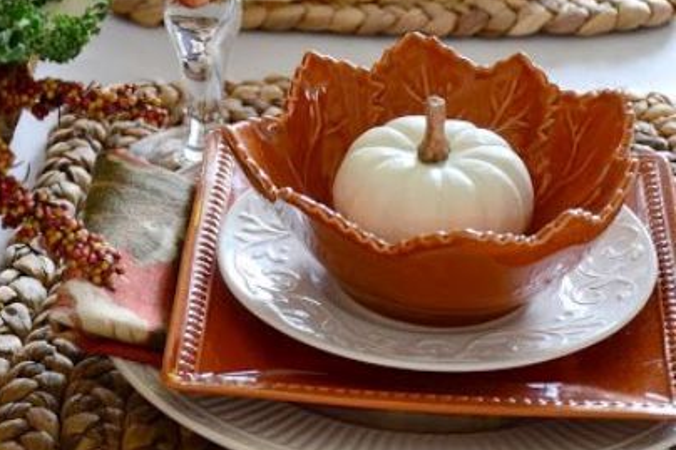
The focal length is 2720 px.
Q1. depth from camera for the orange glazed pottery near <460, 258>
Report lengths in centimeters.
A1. 106.9 centimetres

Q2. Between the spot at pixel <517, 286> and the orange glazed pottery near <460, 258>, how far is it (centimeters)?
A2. 3.4 centimetres

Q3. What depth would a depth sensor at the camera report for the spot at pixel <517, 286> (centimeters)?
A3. 108.9 centimetres

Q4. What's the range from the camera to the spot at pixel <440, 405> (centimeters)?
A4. 106.3 centimetres

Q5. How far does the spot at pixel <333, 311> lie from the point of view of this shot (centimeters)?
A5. 111.8 centimetres

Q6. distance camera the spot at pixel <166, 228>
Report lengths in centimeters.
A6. 119.5 centimetres

